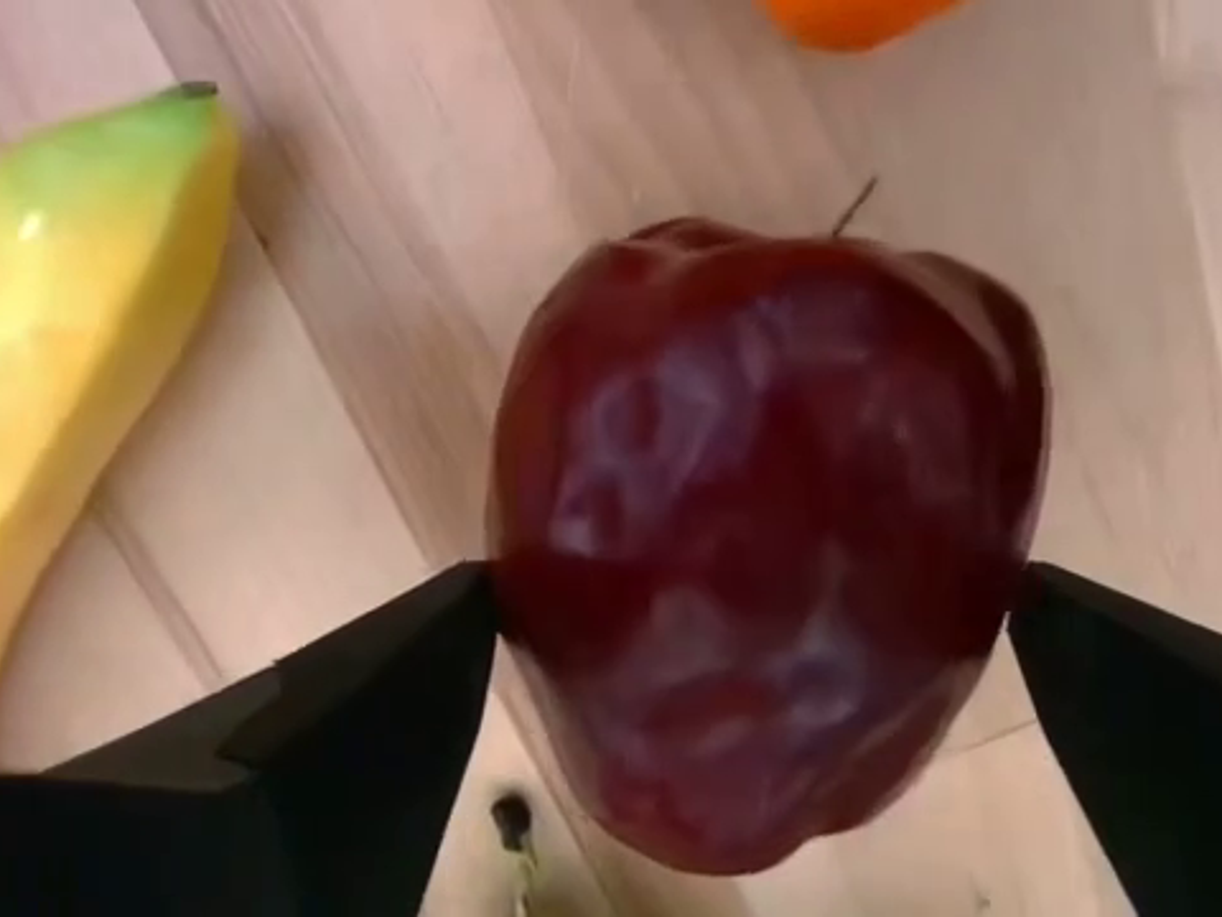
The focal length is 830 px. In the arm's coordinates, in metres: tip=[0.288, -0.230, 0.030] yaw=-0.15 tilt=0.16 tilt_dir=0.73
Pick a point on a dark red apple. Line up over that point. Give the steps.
Dark red apple: pixel (767, 523)
Where the gripper would land: (752, 609)
Offset right in the image ~ -0.003 m
Offset up in the image ~ 0.019 m
Image right, in the arm's axes = (cos(yaw), sin(yaw)) = (cos(-0.15), sin(-0.15)) = (0.989, -0.149)
Image up, in the arm's axes = (-sin(yaw), cos(yaw)) = (0.149, 0.989)
Move = offset right * image right + offset up * image up = -0.003 * (0.989, -0.149) + 0.019 * (0.149, 0.989) = (0.000, 0.019) m
Target = tip + move = (0.288, -0.230) + (0.000, 0.019) = (0.288, -0.211) m
Length of the move = sqrt(0.000**2 + 0.019**2) = 0.019 m
Lined up before the move (within 0.02 m)? 0.019 < 0.02, so yes
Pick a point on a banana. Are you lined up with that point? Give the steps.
Banana: pixel (6, 406)
Where the gripper would land: (752, 609)
Offset right in the image ~ -0.092 m
Offset up in the image ~ 0.029 m
Image right, in the arm's axes = (cos(yaw), sin(yaw)) = (cos(-0.15), sin(-0.15)) = (0.989, -0.149)
Image up, in the arm's axes = (-sin(yaw), cos(yaw)) = (0.149, 0.989)
Move = offset right * image right + offset up * image up = -0.092 * (0.989, -0.149) + 0.029 * (0.149, 0.989) = (-0.087, 0.042) m
Target = tip + move = (0.288, -0.230) + (-0.087, 0.042) = (0.201, -0.188) m
Length of the move = sqrt((-0.087)**2 + 0.042**2) = 0.097 m
Lined up (within 0.02 m)? 0.097 >= 0.02, so no
